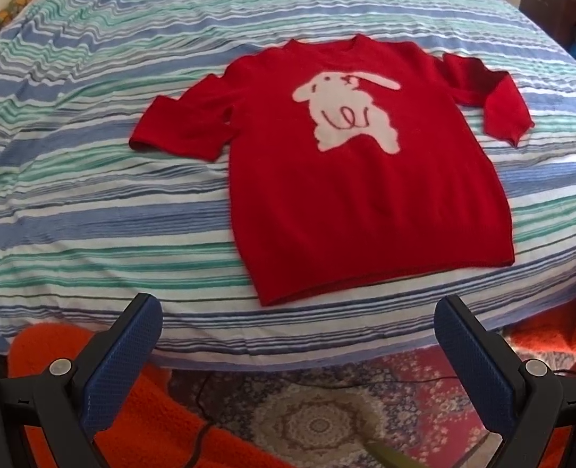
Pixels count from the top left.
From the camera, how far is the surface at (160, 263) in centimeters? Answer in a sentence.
The surface at (160, 263) sits about 33.1 centimeters away.
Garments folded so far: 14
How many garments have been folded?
14 garments
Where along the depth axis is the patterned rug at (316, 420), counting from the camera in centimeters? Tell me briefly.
Looks like 64.9 centimeters.
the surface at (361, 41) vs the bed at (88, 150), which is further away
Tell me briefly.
the surface at (361, 41)
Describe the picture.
A red sweater with a white animal design lies spread out on a striped sheet, above a patterned rug and some orange fabric.
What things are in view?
Red sweater, striped sheet, patterned rug, orange fabric, gripper fingers
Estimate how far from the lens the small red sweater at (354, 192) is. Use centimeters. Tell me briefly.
Around 35.8 centimeters.
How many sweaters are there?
There is one sweater.
